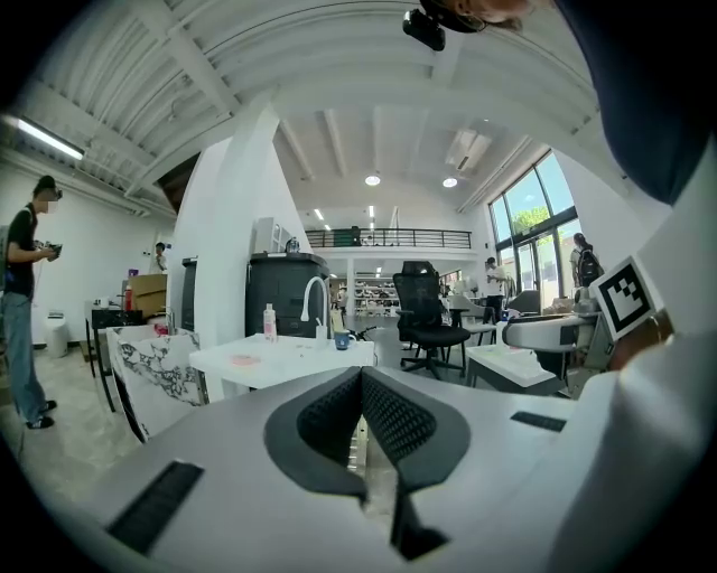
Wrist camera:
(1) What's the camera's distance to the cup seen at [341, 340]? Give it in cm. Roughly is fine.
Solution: That's 77 cm.
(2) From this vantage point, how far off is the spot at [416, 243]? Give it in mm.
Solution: It's about 5991 mm away.
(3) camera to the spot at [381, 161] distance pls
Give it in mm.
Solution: Approximately 5188 mm.
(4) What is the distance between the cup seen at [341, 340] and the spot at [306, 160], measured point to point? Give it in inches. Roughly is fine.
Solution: It comes to 269 in.
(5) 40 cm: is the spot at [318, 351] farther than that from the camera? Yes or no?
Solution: yes
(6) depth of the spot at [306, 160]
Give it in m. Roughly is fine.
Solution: Roughly 5.22 m.
